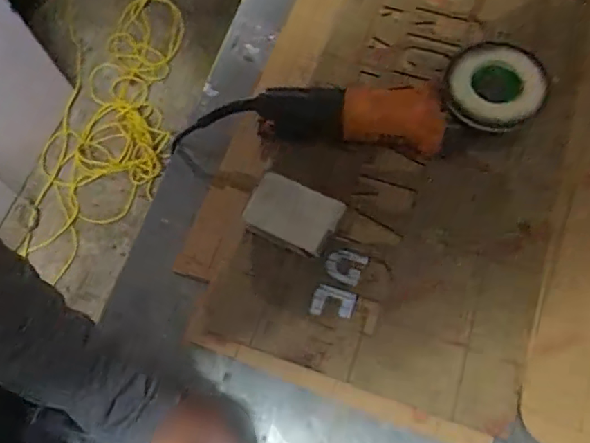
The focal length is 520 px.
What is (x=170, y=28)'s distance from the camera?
1.630 meters

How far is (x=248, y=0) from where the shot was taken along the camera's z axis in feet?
3.326

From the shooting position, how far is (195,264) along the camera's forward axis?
56.8 cm

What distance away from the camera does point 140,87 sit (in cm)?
156.9

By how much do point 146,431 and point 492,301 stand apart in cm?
34.8

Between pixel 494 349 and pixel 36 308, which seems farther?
pixel 494 349

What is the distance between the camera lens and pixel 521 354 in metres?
0.509

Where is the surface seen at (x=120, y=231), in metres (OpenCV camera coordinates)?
(-0.479, 0.027, 1.432)

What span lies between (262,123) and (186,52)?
1.147m

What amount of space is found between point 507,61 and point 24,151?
1.383m

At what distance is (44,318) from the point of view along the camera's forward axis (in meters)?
0.379

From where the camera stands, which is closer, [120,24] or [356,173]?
[356,173]

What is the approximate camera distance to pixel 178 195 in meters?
0.601

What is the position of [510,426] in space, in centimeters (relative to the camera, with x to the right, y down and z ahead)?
(20.0, 19.0, 49.0)

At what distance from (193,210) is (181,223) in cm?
2.0

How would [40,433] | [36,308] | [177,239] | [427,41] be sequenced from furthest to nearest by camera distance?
1. [427,41]
2. [177,239]
3. [40,433]
4. [36,308]

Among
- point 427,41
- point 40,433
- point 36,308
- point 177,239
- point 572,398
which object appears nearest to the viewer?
point 36,308

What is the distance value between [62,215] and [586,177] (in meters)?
1.302

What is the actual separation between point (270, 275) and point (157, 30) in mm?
1319

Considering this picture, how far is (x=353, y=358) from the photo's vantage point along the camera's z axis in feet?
1.691

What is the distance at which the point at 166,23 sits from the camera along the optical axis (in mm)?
1638

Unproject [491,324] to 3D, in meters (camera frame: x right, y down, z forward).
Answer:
(0.194, 0.102, 0.521)

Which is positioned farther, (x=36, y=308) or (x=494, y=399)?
(x=494, y=399)
